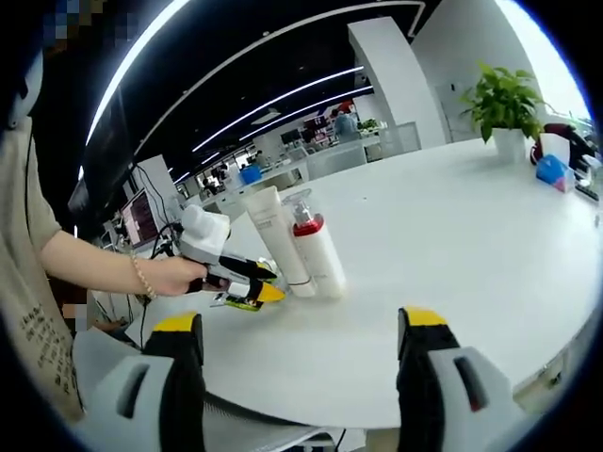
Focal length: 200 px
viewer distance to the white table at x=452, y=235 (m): 0.275
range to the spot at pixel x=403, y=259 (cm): 29.2
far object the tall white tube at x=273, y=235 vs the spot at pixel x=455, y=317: tall white tube at x=273, y=235
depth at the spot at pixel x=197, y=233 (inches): 9.4
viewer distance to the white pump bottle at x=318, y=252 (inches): 9.9
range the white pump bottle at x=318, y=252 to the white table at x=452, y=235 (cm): 24.9
